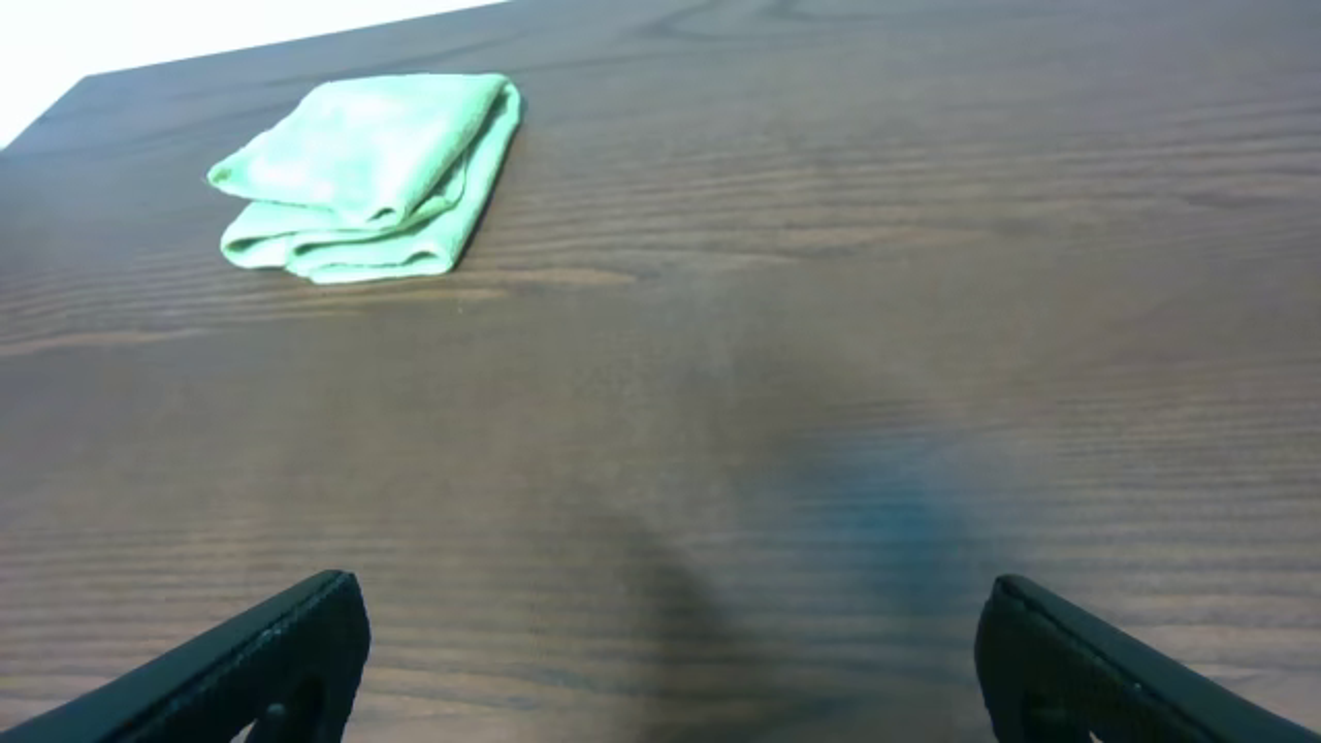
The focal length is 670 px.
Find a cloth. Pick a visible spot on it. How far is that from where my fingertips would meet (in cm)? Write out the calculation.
Where the fingertips would meet: pixel (660, 609), depth ~ 9.5 cm
Cloth: pixel (364, 178), depth ~ 33.7 cm
Forward = object depth - fingertip depth = 33.7 - 9.5 = 24.2 cm
Right of the fingertips ~ -15.2 cm
Down from the fingertips ~ -13.2 cm
Total distance = sqrt(forward**2 + right**2 + down**2) = sqrt(24.2**2 + (-15.2)**2 + (-13.2)**2) = 31.5 cm
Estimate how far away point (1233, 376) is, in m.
0.230
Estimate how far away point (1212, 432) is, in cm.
21.8
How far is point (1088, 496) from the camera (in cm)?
21.2
